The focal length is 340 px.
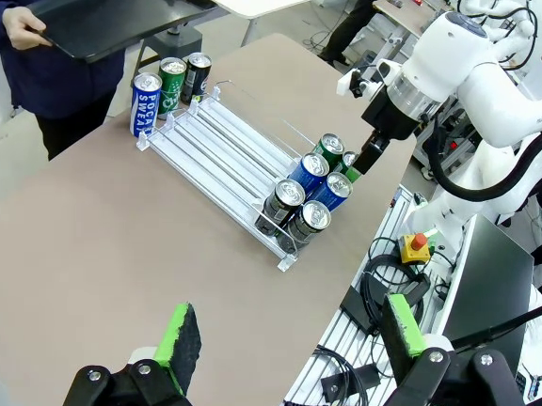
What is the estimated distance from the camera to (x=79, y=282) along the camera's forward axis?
18.57 inches

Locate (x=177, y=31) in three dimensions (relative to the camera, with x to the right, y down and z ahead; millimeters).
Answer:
(-481, -896, 1575)

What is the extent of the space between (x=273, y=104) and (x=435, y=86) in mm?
480

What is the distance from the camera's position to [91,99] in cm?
79.4

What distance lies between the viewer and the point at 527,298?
0.93 metres

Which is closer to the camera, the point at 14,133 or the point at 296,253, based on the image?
the point at 296,253

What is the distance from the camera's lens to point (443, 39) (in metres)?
0.38

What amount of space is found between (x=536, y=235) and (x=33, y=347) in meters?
4.03

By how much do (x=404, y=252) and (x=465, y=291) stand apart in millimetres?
245

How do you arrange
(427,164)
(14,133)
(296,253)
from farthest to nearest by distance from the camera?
1. (427,164)
2. (14,133)
3. (296,253)

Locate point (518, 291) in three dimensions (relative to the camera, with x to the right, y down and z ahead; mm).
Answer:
(864, 302, 935)

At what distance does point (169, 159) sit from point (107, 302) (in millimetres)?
298

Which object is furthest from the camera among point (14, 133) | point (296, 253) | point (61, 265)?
point (14, 133)

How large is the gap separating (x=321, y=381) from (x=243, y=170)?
48.9 cm

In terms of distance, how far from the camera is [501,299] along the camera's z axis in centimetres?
89.7

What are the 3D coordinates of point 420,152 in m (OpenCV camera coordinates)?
(1.157, -0.394, 2.461)

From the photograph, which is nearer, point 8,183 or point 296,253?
point 296,253

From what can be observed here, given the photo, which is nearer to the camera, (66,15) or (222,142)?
(66,15)

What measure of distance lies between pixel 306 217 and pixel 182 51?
4.448 feet

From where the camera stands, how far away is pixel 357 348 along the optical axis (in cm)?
75.2

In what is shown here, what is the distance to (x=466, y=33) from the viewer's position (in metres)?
0.36

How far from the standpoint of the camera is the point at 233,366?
0.50 metres

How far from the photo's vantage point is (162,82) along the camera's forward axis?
61.3 cm
